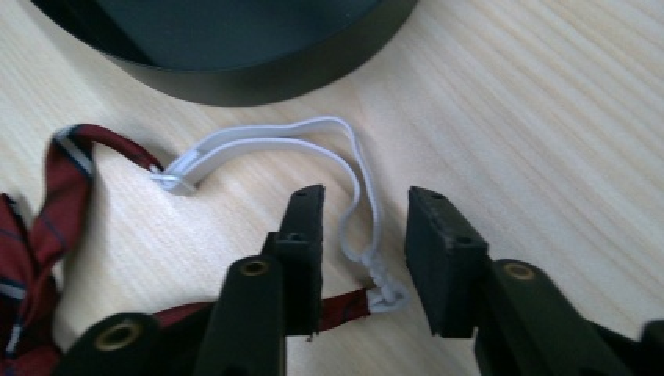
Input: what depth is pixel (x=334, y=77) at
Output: Around 4.9 in.
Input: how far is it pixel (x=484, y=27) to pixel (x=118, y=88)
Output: Around 5.6 in.
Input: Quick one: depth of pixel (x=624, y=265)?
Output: Around 4.5 in.
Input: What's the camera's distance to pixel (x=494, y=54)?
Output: Around 4.9 in.
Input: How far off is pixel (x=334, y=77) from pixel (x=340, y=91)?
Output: Around 0.2 in.
